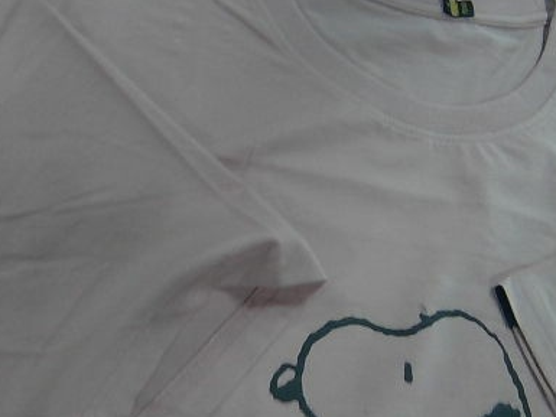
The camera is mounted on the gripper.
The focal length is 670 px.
Please estimate how far point <383, 120> lies from point <377, 303>. Use centimetres. Round it. Reply in plain English. About 9 cm.
Along the viewing direction, how far away is point <342, 270> (centimetres)? Round it. Reply in plain English. 30 cm, roughly.
Give me the depth of point <374, 351>. Use centimetres. Round it. Reply in plain English. That's 29 cm.
how about point <194, 269>, is it farther than 15 cm from the camera
(yes/no) Yes
How much distance separates the camera from point <383, 120> (centimetres)? Round it. Reply in plain English. 33 cm from the camera.
the camera and point <344, 108> more than 20 cm apart? (yes/no) Yes
Let me know the depth of point <496, 409>. Use centimetres. Round it. Reply in plain English. 30 cm.
